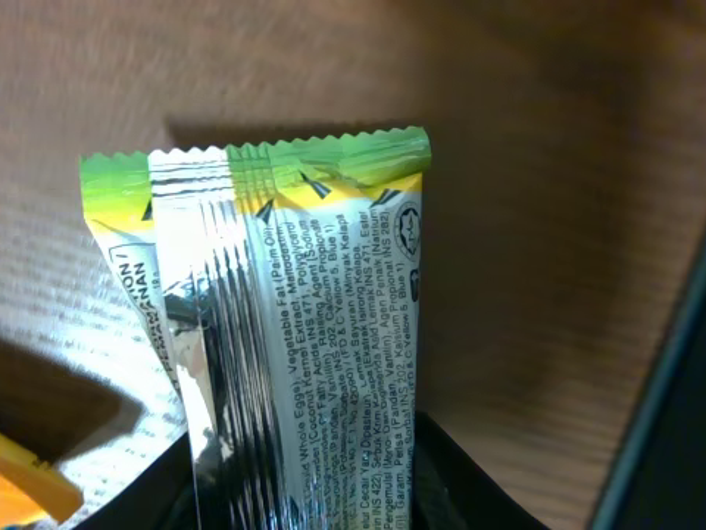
1. camera to the spot at pixel x=364, y=102 distance pls
(in metres)
Around 0.090 m.
2. How far from the camera would you say the spot at pixel x=28, y=389 is in metres?
Around 0.090 m.
3. Compute the depth of the spot at pixel x=700, y=103 in camera coordinates. (in metres)
Around 0.099 m.
4. What is the true 3D distance from the spot at pixel x=146, y=410 to the spot at pixel x=700, y=103 in metres?
Around 0.126 m.
5. Guess how far the spot at pixel x=146, y=410 is from the lens. (in metres)
Around 0.093 m.
6. Checking: how far is the spot at pixel x=680, y=100 from my camera right now in metres?
Around 0.098 m.
7. Given 0.2 m, is the spot at pixel x=433, y=268 nearer the camera than that? Reply YES or NO.
YES.
8. What is the depth value of the spot at pixel x=91, y=311 in metres?
Around 0.089 m.
